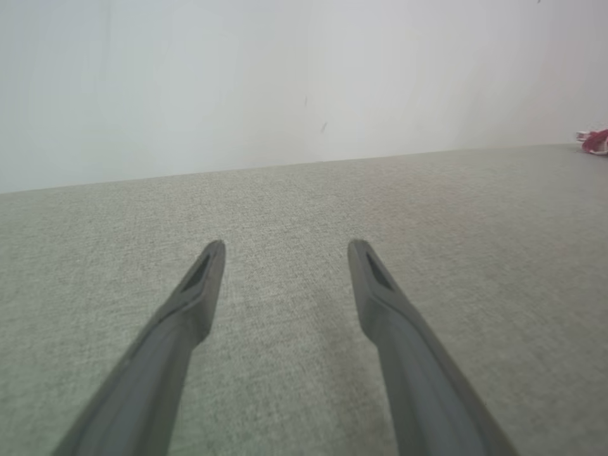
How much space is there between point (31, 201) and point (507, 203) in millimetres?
302

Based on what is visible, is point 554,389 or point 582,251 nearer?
point 554,389

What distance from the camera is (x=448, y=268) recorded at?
143mm

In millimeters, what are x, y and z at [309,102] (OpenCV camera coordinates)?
(8, -176, 431)

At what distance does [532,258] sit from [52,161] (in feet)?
1.500

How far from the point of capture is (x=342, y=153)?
0.499 meters

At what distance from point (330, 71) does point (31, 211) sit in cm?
38.0

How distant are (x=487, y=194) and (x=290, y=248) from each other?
5.83 inches

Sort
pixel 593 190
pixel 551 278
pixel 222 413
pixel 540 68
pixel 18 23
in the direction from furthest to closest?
pixel 540 68 > pixel 18 23 > pixel 593 190 > pixel 551 278 > pixel 222 413

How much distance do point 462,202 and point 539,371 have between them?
0.387 ft

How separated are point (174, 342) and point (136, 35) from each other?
0.369 m

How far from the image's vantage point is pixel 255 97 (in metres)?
0.399

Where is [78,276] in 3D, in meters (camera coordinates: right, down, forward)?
(-0.096, 0.021, 0.125)

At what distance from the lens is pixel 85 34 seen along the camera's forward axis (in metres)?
0.292

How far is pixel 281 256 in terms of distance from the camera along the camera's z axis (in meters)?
0.144

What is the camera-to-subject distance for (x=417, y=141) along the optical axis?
1.803 ft

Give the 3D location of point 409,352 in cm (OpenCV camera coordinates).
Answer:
(2.3, 2.7, 6.9)

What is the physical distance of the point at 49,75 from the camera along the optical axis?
11.68 inches

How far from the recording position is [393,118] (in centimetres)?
50.4

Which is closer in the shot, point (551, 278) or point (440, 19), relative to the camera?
point (551, 278)

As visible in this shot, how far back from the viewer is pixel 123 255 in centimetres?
13.6

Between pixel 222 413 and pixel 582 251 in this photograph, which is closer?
pixel 222 413

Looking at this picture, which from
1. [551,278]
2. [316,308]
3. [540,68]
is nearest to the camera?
[316,308]
